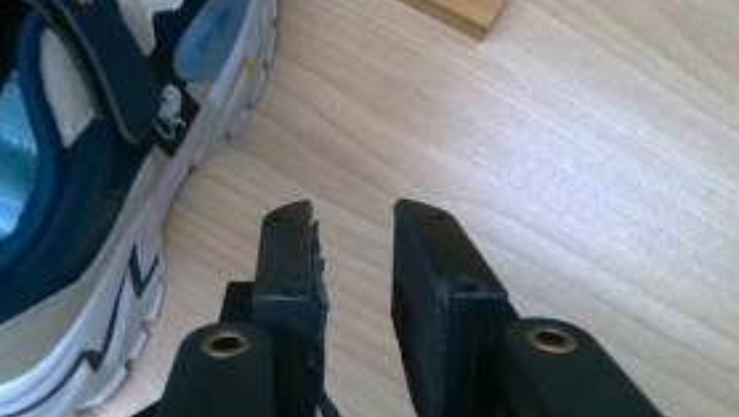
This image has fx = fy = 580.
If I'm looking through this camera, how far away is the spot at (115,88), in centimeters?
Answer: That's 14.0 centimeters.
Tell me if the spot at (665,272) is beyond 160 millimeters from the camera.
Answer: yep
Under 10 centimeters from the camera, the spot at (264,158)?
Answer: nope
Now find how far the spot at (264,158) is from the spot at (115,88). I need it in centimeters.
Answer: 8.4 centimeters or so.
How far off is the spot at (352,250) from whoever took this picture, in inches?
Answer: I'd estimate 8.4 inches.
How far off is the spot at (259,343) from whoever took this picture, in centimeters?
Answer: Depth: 7.1 centimeters.
